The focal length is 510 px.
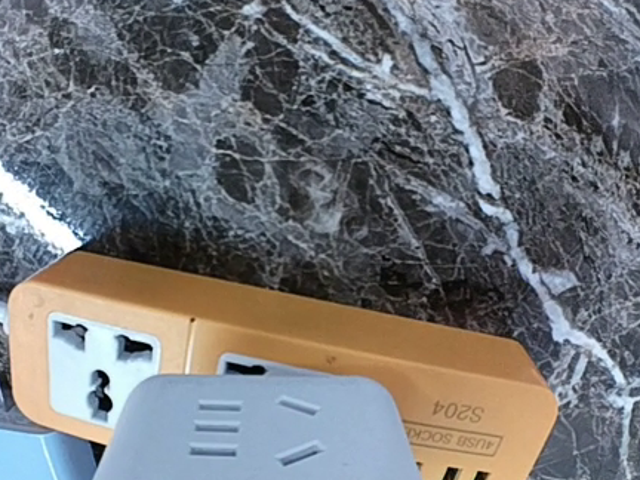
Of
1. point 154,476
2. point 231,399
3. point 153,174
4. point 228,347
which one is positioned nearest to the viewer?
point 154,476

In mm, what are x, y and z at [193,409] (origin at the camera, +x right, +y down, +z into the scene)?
(-23, 31, 88)

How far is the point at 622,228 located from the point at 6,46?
0.205m

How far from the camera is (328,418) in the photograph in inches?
3.49

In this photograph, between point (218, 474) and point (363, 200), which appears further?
point (363, 200)

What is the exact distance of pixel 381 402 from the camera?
0.313 feet

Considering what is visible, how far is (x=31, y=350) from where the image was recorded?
0.126 meters

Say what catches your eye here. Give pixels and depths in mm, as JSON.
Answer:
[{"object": "orange power strip", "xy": [387, 360], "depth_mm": 123}]

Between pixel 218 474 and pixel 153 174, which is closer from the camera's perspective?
pixel 218 474

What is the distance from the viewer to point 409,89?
5.39 inches

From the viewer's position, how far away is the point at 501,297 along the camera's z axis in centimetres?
15.1

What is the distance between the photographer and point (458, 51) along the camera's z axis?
134 millimetres

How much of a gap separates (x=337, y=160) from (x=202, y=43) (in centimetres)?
5.1

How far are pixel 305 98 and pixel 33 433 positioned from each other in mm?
136

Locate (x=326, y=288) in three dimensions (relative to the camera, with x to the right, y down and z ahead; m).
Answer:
(0.002, 0.014, 0.152)

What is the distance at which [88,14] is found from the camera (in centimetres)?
13.2

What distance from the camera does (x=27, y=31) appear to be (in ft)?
0.436
